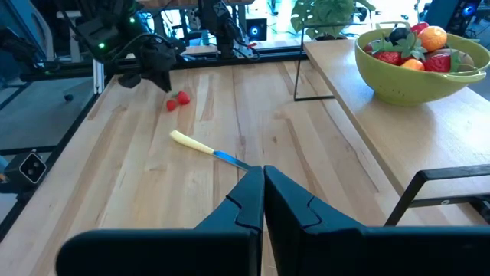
Need to align with the green bowl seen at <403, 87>: what's my horizontal and vertical correction? Reply in plain English.
Before approaching the green bowl, the arm must first move 176 mm right and 9 mm up.
Along the tool's pointing axis, how far past the tip is the orange fruit seen at <432, 35>? Reply in plain English.
Counting only the direction the gripper points, the orange fruit seen at <432, 35> is ahead of the jaw tips by 218 mm.
Please say whether the knife lies to the right of the robot's hand.
Nope.
Before approaching the orange fruit seen at <432, 35>, how far must I move horizontally and vertically to be lined up? Reply in plain English.
The in-plane displacement between the gripper axis and the orange fruit seen at <432, 35> amounts to 212 mm right and 66 mm up.
How much more must the gripper move forward for its fingers to be level with the green bowl? Reply in plain English.
The along-axis distance from the fingertips to the green bowl works out to 195 mm.
The knife — how far ahead of the fingertips along the approach axis? Reply in plain English.
Looking down the gripper's axis, the fingertips are behind the knife by 383 mm.
